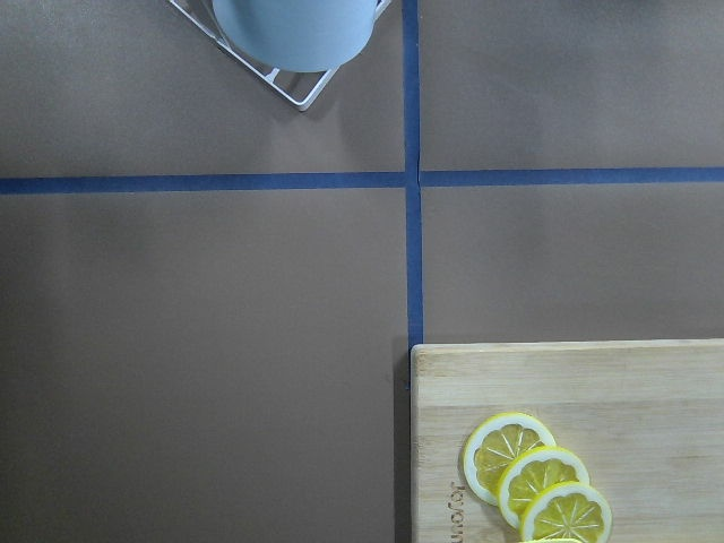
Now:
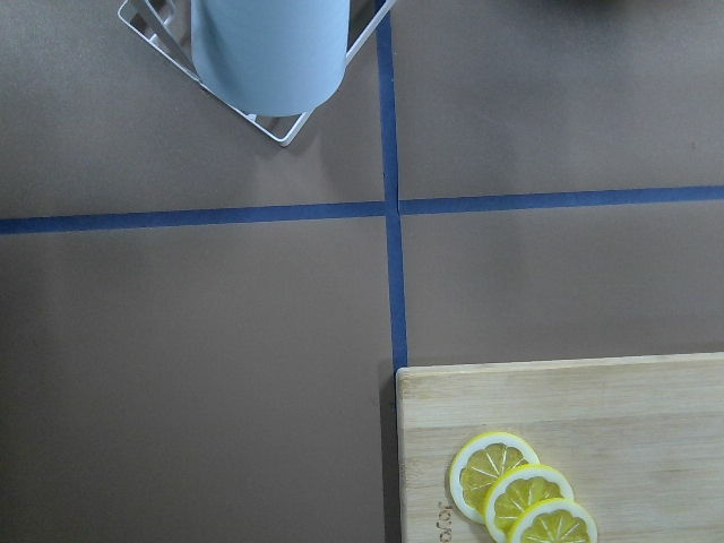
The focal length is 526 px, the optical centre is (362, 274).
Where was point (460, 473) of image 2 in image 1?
[475, 453]
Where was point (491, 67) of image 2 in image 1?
[520, 34]
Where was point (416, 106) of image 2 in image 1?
[441, 73]
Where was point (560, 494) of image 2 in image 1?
[576, 478]
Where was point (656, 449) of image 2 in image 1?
[675, 435]
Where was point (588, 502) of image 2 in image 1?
[603, 487]
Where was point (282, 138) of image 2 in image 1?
[300, 101]
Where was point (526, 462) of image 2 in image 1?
[542, 444]
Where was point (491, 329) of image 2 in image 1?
[510, 308]
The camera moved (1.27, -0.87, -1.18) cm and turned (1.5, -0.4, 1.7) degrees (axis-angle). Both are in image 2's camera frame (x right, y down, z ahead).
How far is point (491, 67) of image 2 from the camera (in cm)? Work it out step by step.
In image 1: (520, 34)
Lens distortion: small
Corrected for the turn = (520, 34) rotated by (-1.5, 0.4, -1.7) degrees = (515, 45)
Parallax in x = 515 − 491 = 24 px
Pixels from centre = 515 − 362 = 153 px
Depth = (focal length × move right − pixels from centre × move ahead) ÷ parallax = (526 × 1.27 − 153 × (-1.18)) ÷ 24 = (668.02 − (-180.54)) ÷ 24 = 848.56 ÷ 24 = 35.4 cm
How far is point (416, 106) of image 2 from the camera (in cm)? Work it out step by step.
In image 1: (441, 73)
Lens distortion: small
Corrected for the turn = (441, 73) rotated by (-1.5, 0.4, -1.7) degrees = (438, 86)
Parallax in x = 438 − 416 = 22 px
Pixels from centre = 438 − 362 = 76 px
Depth = (focal length × move right − pixels from centre × move ahead) ÷ parallax = (526 × 1.27 − 76 × (-1.18)) ÷ 22 = (668.02 − (-89.68)) ÷ 22 = 757.7 ÷ 22 = 34.4 cm
